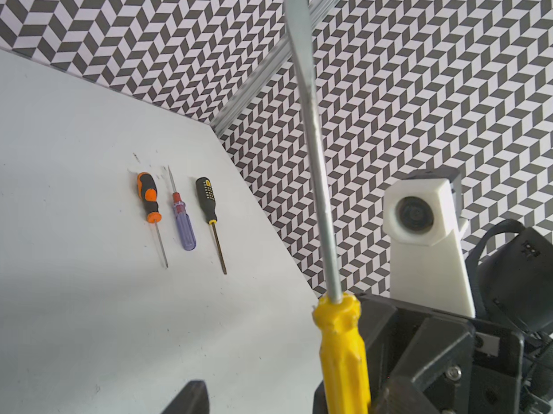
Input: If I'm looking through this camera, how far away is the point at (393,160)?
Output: Estimated at 70.7 cm.
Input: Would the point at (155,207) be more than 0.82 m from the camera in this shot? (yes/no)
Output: no
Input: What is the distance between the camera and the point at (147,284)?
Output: About 38.3 cm from the camera.
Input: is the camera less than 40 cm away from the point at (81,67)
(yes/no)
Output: no
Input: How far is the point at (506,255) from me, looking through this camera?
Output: It's 20.6 cm away.
